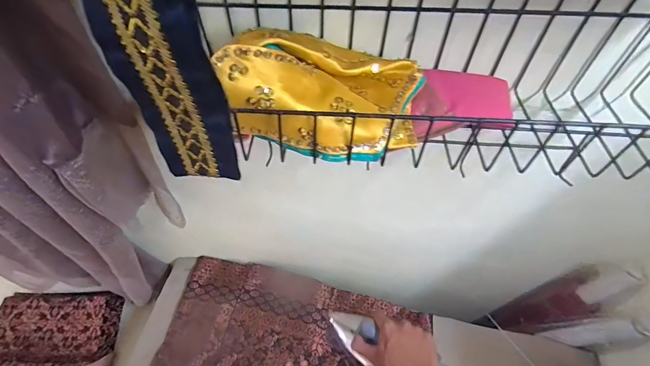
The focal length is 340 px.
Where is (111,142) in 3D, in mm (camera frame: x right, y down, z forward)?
(-263, -50, 408)

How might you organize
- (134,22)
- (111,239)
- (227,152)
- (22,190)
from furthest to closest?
1. (111,239)
2. (22,190)
3. (227,152)
4. (134,22)

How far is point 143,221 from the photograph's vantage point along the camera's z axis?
0.699 meters

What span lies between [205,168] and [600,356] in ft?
2.498

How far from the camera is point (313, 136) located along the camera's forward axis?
0.246 metres

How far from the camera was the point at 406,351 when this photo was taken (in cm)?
48.1

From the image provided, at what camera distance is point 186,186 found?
751 mm

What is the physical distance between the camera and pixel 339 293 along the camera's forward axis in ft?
2.189

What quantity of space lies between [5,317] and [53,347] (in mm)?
144

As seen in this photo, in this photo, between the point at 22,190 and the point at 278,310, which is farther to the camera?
the point at 278,310

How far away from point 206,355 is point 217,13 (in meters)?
0.547

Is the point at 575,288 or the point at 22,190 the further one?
the point at 575,288

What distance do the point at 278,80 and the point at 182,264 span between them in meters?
0.572

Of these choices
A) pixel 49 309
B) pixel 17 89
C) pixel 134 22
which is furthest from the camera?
pixel 49 309

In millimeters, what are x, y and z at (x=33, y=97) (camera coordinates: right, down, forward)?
(-266, -78, 303)

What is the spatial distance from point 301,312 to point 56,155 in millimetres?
465

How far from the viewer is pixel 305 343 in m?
0.607

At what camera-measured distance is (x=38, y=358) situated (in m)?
0.664

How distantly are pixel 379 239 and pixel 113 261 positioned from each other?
0.453 metres

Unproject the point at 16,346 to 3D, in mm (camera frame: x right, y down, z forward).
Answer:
(-646, 341, 681)

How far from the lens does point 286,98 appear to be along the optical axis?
0.235m

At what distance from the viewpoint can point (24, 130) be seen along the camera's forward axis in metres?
0.316

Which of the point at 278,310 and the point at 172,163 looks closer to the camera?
the point at 172,163
